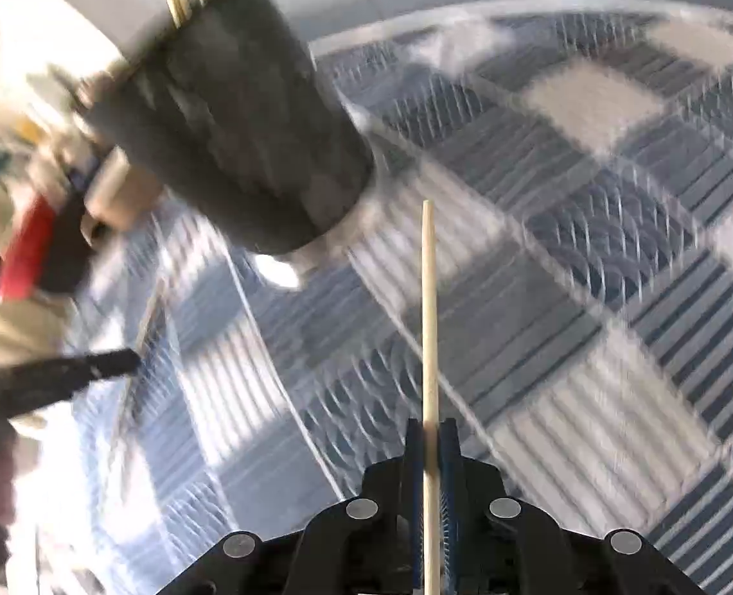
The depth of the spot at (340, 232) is 23 centimetres.
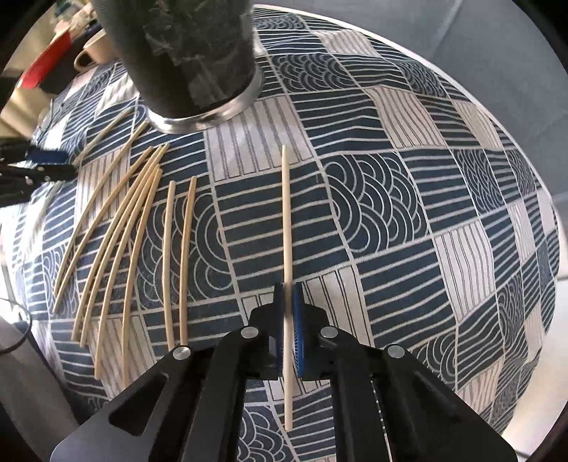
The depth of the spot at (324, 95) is 16 centimetres.
